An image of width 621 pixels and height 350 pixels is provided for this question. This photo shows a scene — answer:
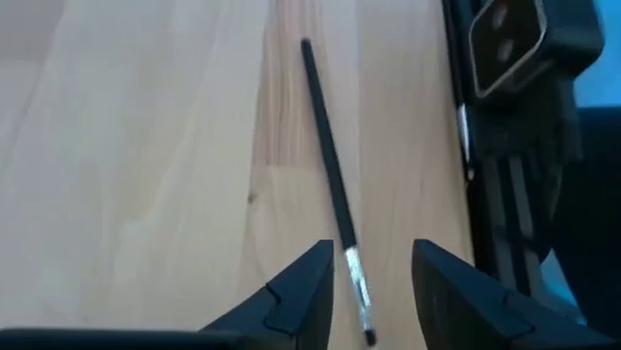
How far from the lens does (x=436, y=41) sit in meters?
0.20

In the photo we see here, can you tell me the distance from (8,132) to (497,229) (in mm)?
202

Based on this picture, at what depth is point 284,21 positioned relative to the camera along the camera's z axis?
0.20 meters

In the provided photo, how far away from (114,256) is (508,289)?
0.427 feet

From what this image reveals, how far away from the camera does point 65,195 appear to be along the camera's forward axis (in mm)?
148

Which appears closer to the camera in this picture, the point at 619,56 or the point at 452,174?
the point at 452,174

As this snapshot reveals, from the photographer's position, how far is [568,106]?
14.4cm

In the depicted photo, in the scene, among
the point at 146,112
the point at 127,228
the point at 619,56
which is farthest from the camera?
the point at 619,56

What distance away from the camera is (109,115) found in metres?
0.17

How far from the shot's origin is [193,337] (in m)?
0.04

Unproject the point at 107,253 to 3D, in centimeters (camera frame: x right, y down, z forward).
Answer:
(-7.4, 2.9, 14.0)

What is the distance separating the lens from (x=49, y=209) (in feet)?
0.48

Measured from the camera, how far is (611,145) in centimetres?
19.1

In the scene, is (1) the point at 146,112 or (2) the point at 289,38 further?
(2) the point at 289,38

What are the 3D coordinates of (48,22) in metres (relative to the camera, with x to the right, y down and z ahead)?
(-0.120, -0.070, 0.182)

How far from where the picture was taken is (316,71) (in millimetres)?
185

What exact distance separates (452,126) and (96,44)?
17.0 cm

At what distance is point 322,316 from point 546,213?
0.429ft

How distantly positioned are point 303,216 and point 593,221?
0.14m

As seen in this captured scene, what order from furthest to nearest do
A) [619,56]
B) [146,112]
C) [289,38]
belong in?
[619,56] → [289,38] → [146,112]

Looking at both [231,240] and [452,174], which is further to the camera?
[452,174]

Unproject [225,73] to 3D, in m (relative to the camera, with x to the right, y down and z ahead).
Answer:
(-0.039, -0.047, 0.180)

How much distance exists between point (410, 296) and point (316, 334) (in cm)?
8.1
